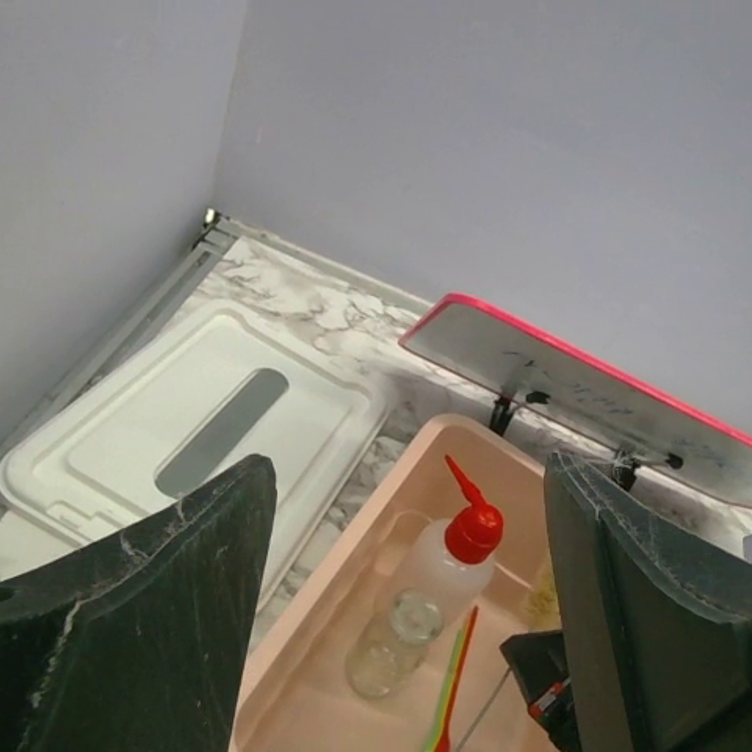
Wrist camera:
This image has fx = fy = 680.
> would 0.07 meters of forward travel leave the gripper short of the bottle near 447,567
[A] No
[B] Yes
[B] Yes
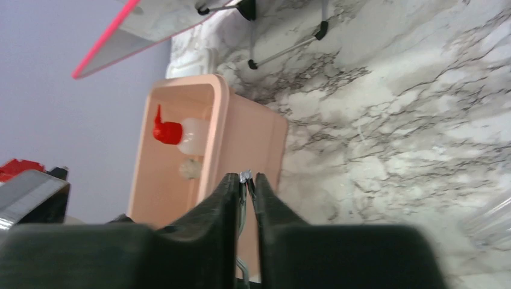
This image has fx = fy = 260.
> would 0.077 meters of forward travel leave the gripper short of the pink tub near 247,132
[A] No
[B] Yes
[B] Yes
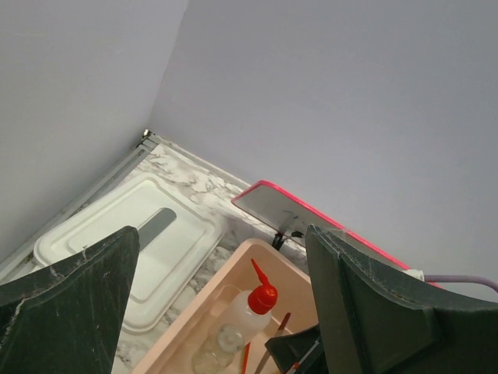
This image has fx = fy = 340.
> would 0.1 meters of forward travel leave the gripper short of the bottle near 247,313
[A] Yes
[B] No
[B] No
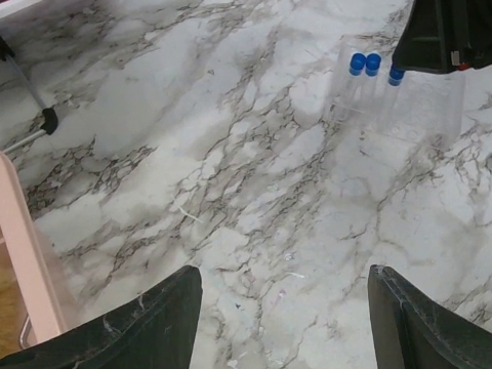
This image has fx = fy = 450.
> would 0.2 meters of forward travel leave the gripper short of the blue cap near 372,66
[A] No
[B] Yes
[B] Yes
